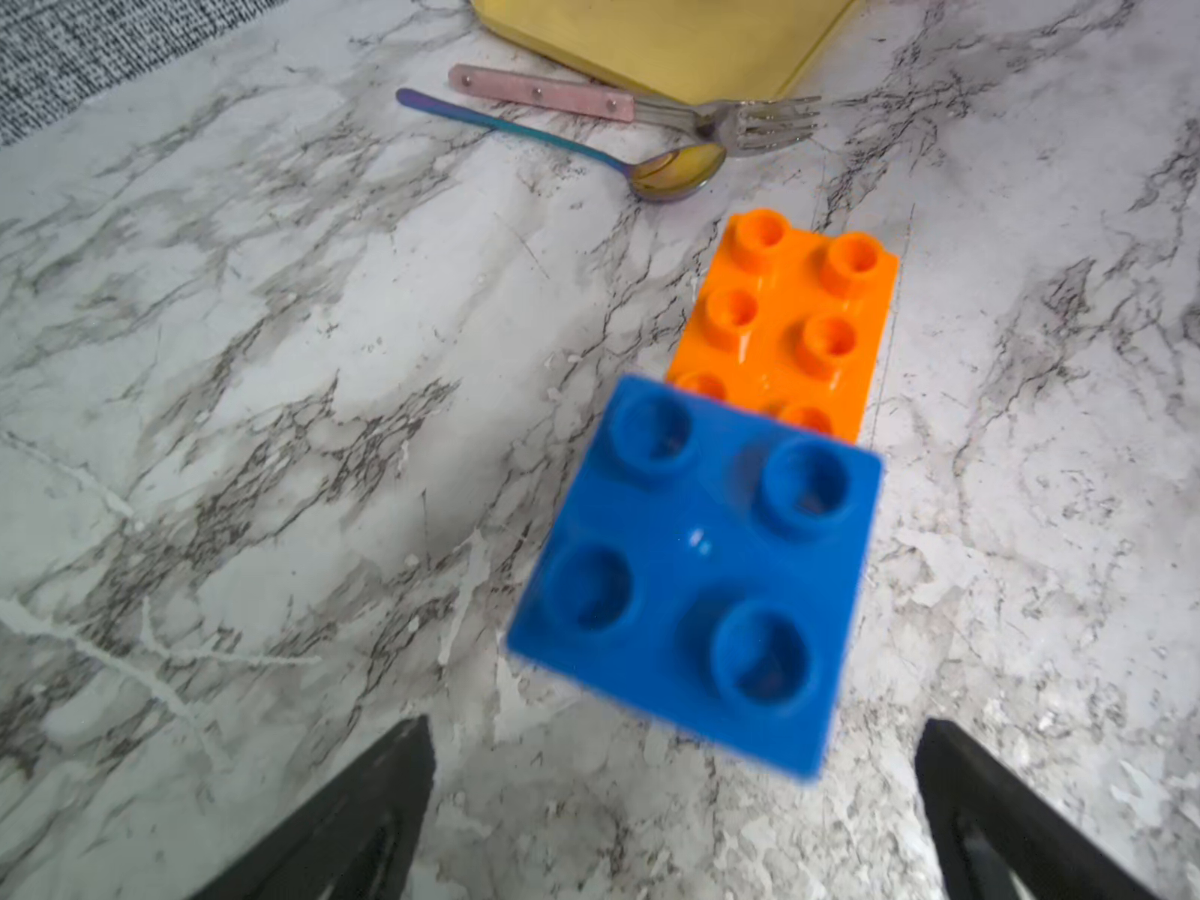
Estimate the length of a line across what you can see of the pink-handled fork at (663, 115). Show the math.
True size ≈ 16.7 cm
Edge pixels: (508, 101), (813, 129)
Size in the image = sqrt((813 - 508)^2 + (129 - 101)^2) = 306 px
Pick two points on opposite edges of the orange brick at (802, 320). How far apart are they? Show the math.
True size ≈ 2.9 cm
Edge pixels: (700, 288), (880, 345)
Size in the image = sqrt((880 - 700)^2 + (345 - 288)^2) = 189 px
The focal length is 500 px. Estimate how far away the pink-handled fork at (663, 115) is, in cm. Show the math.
Distance = focal length * true size / size in the image = 500 * 16.7 / 306 = 27.3 cm
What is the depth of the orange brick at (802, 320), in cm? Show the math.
Distance = focal length * true size / size in the image = 500 * 2.9 / 189 = 7.7 cm
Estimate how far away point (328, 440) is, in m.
0.208
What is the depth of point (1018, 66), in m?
0.285
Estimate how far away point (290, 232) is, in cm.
24.8
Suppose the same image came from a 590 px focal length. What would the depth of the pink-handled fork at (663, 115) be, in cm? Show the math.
Distance = focal length * true size / size in the image = 590 * 16.7 / 306 = 32.2 cm
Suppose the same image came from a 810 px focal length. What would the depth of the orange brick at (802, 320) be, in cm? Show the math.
Distance = focal length * true size / size in the image = 810 * 2.9 / 189 = 12.4 cm
